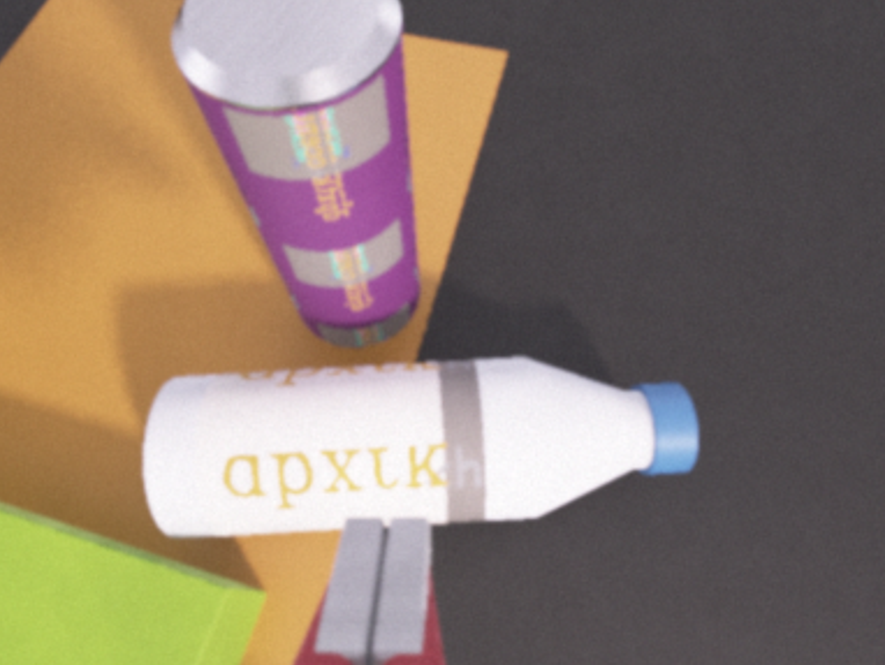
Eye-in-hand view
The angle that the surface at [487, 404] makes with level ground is 7°.
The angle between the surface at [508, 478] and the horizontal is 44°.
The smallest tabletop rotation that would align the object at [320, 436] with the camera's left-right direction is 4°.
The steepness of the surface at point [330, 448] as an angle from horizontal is 16°.
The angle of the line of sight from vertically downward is 26°.
